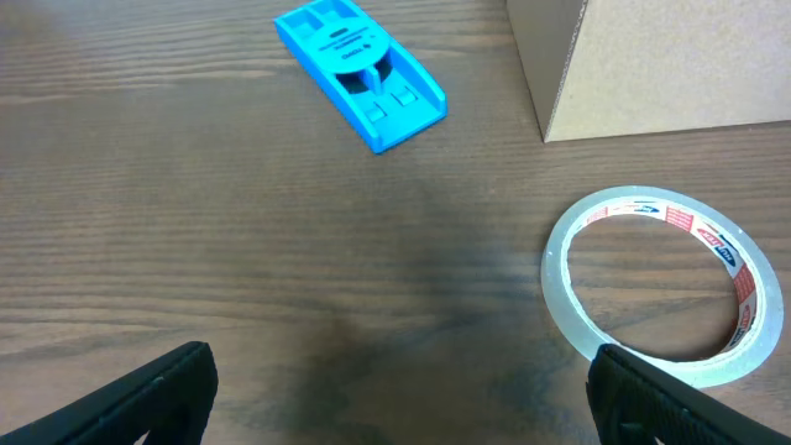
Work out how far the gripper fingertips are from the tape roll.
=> roughly 16.3 cm
